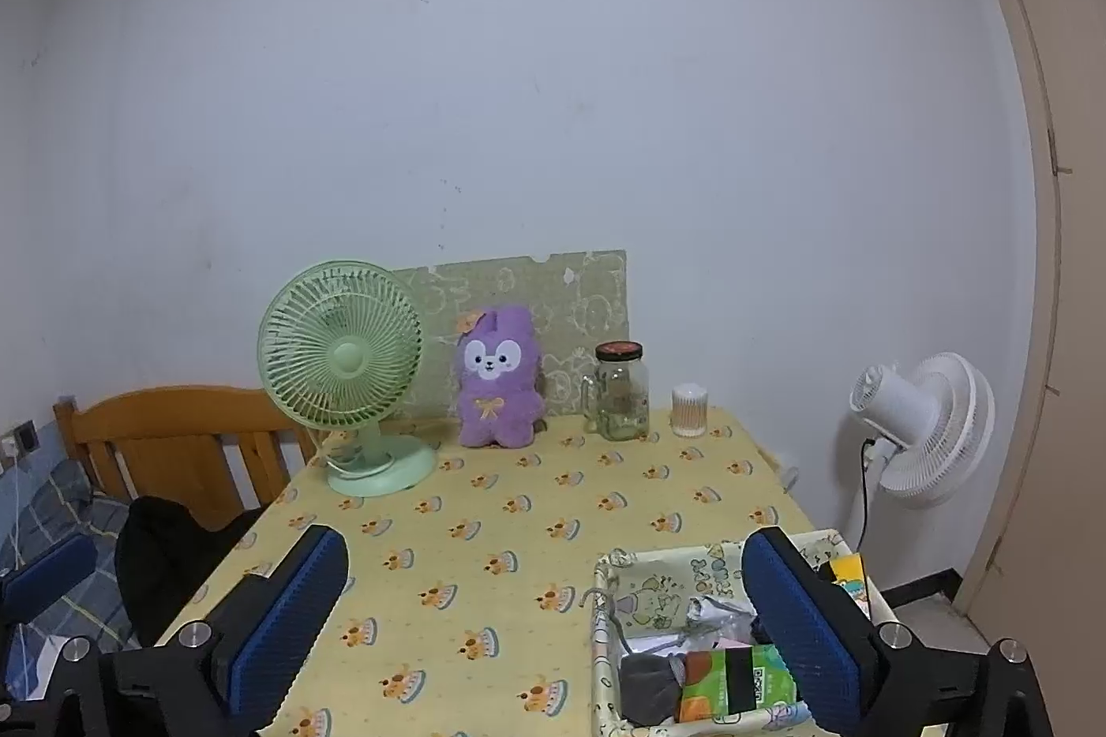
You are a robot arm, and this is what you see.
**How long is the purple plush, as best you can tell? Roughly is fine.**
Around 0.22 m

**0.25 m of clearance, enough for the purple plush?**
Yes

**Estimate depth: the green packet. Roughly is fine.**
Around 0.25 m

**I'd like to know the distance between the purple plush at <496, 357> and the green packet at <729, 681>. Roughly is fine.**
Around 0.58 m

